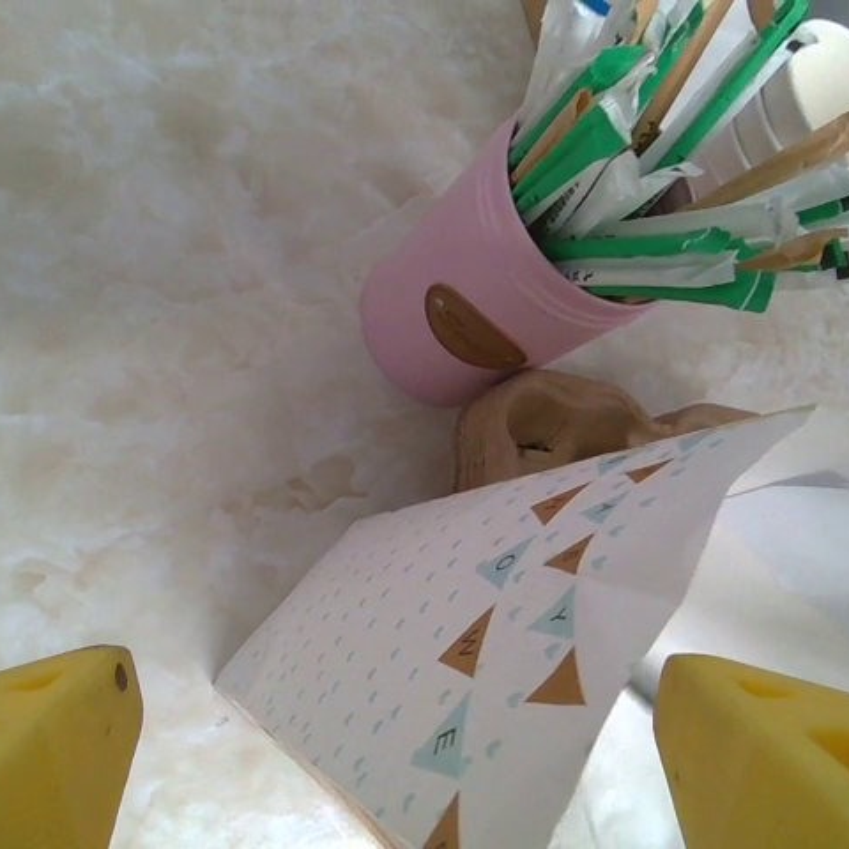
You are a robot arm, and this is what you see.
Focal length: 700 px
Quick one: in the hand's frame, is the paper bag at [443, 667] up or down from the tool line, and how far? It's 0.044 m down in the gripper's frame.
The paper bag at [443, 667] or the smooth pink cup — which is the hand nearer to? The paper bag sits closer.
